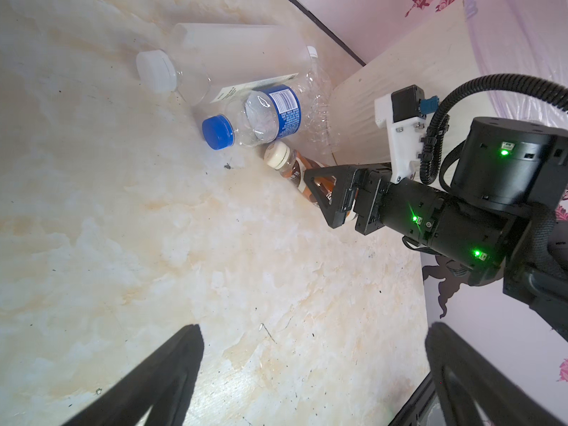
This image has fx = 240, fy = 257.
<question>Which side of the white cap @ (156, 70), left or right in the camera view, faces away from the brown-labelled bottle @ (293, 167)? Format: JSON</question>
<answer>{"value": "left"}</answer>
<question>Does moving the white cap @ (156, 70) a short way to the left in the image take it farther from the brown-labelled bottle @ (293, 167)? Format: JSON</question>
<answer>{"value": "yes"}</answer>
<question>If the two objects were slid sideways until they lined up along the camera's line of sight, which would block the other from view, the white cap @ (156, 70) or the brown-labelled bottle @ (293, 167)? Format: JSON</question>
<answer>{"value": "the white cap"}</answer>
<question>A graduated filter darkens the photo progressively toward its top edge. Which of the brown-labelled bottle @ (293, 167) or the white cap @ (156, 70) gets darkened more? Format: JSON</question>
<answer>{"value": "the white cap"}</answer>
